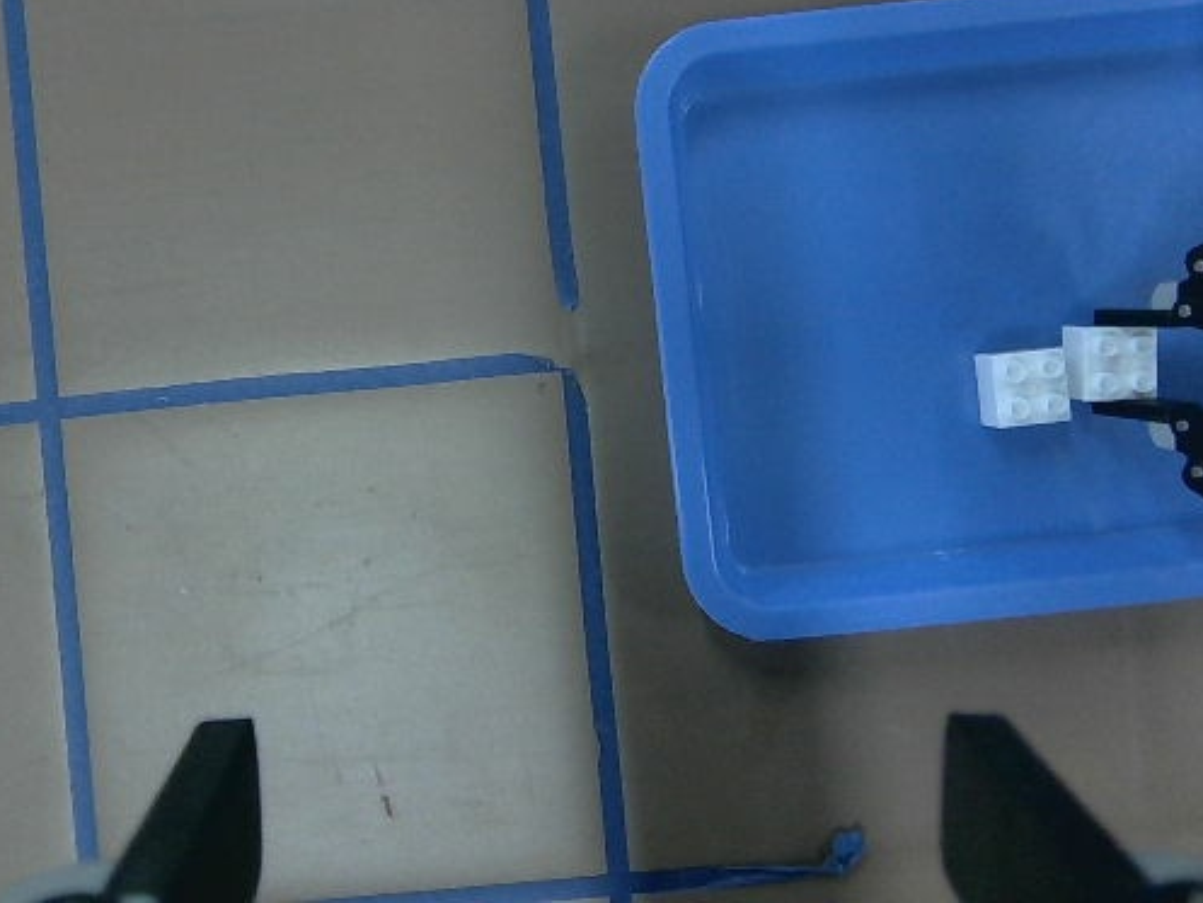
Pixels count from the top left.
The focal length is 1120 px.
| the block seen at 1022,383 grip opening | 1.5 in |
